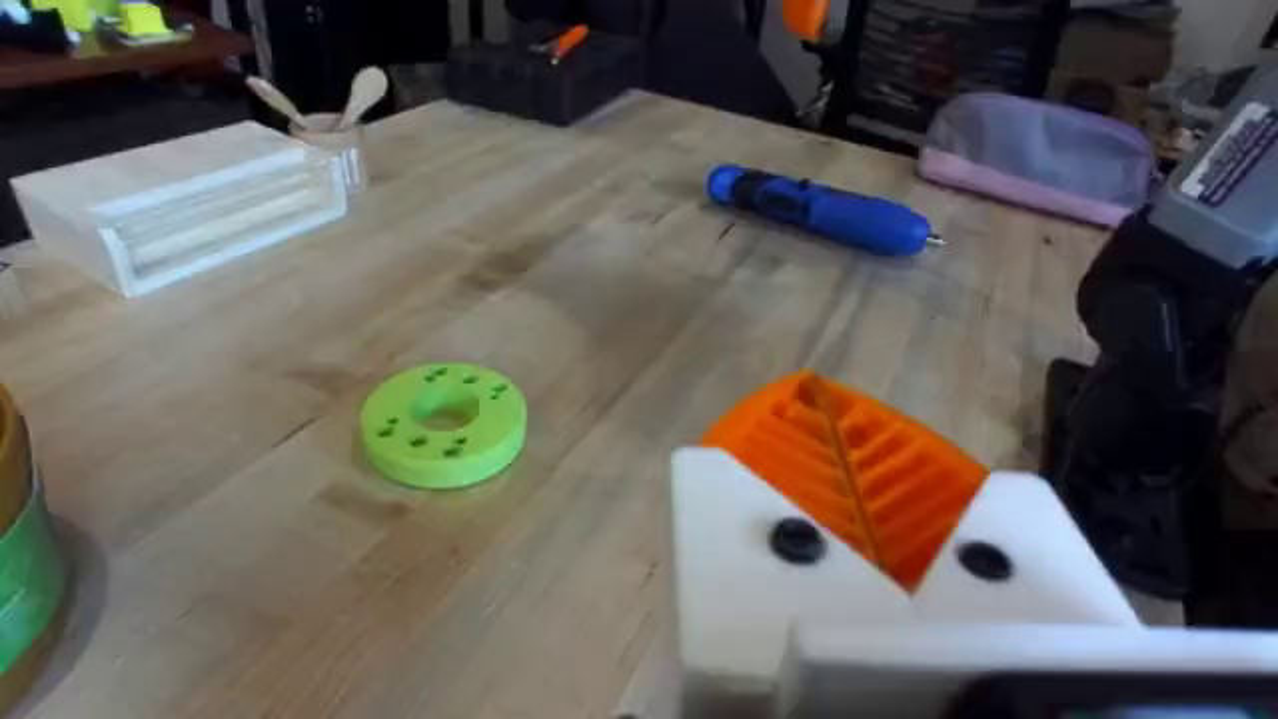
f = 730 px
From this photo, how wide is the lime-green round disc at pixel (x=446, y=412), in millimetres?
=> 87 mm or so.
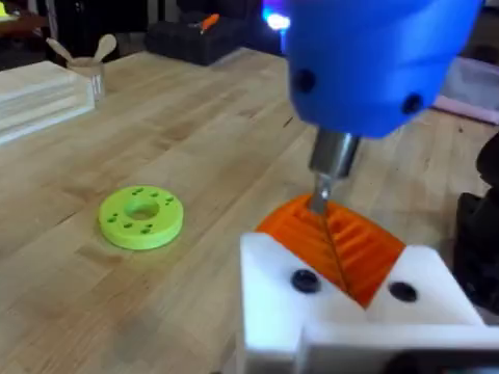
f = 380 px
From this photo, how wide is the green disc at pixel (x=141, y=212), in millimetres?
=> 87 mm or so.
